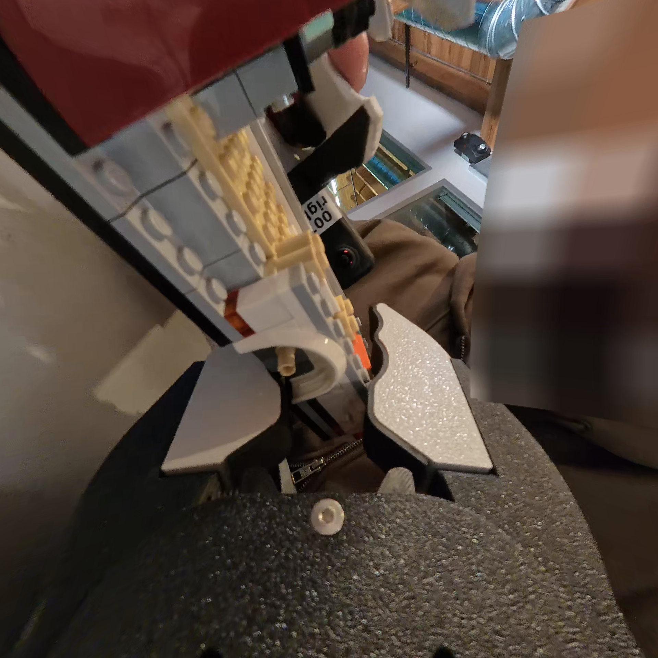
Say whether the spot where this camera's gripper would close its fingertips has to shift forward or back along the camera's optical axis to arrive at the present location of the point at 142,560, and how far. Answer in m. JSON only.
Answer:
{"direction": "back", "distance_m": 0.100}

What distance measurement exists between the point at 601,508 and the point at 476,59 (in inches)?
153.28

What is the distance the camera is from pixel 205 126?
52 mm

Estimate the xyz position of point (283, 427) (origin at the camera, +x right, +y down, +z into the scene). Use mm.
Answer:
(-12, 27, 75)

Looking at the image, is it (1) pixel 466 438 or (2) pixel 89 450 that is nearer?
(1) pixel 466 438

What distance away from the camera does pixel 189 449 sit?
6.5cm

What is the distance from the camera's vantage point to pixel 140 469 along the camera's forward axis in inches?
2.40

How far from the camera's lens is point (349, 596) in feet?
0.134

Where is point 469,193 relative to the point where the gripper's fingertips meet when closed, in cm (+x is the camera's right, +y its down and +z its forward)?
(116.5, -110.9, 214.0)

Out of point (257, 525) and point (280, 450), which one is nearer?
point (257, 525)

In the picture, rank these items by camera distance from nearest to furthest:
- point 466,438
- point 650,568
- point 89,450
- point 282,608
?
1. point 282,608
2. point 466,438
3. point 89,450
4. point 650,568

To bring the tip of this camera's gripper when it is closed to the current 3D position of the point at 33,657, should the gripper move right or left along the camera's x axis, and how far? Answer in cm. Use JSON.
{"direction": "left", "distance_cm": 4.1}

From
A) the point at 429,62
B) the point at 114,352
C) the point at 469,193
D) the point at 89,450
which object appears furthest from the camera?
the point at 429,62

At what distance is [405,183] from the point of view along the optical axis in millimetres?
2487

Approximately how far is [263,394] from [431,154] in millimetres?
3144

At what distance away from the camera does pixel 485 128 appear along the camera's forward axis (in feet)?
7.502

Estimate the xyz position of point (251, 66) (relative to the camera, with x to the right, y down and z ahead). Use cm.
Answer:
(-1.4, -4.6, 4.8)

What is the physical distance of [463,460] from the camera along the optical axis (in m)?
0.063

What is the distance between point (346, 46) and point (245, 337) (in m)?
0.115

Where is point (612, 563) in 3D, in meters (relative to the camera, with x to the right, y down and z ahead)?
(0.204, 0.169, 0.199)

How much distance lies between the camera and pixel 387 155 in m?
3.620

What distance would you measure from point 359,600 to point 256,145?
0.111 m

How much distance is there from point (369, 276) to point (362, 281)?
1.2 cm

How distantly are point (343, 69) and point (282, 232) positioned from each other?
0.269ft

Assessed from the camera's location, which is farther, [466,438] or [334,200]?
[334,200]

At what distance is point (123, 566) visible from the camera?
4.4cm

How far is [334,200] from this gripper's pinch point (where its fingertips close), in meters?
0.134
